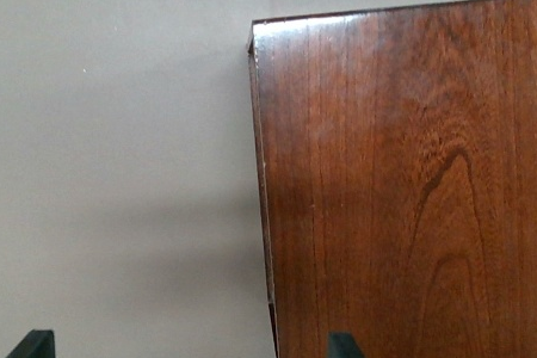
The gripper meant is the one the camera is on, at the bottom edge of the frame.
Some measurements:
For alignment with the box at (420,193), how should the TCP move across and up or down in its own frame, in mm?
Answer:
173 millimetres to the right and 28 millimetres up
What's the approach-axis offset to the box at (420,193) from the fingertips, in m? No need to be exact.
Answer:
approx. 0.21 metres
